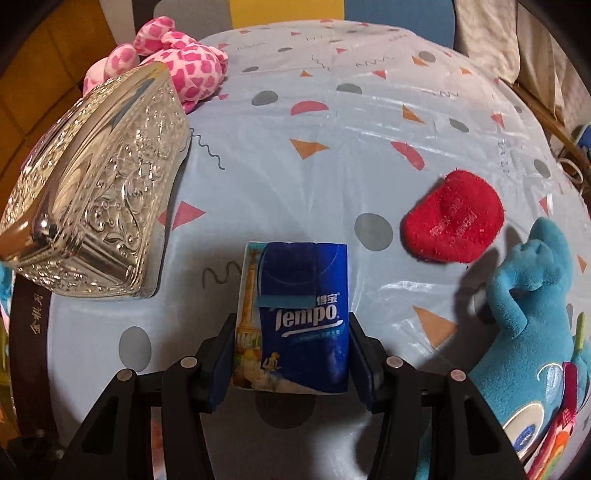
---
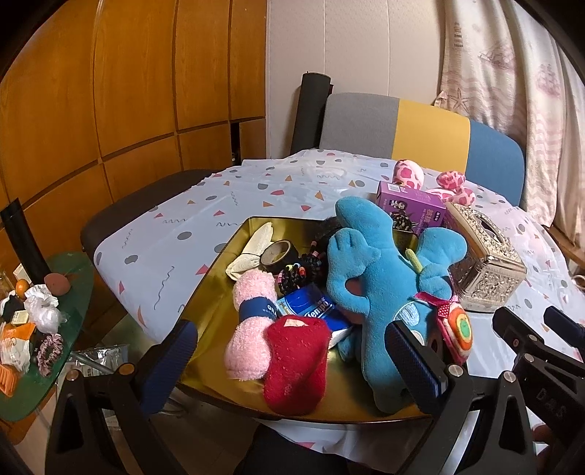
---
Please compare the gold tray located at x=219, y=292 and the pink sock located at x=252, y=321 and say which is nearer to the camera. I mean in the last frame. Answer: the pink sock
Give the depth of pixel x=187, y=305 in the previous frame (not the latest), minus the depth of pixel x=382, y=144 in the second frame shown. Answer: -0.767 meters
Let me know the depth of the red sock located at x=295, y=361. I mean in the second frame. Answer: 0.161 meters
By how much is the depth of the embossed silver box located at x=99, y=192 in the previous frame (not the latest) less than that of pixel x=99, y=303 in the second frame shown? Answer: 0.602 meters
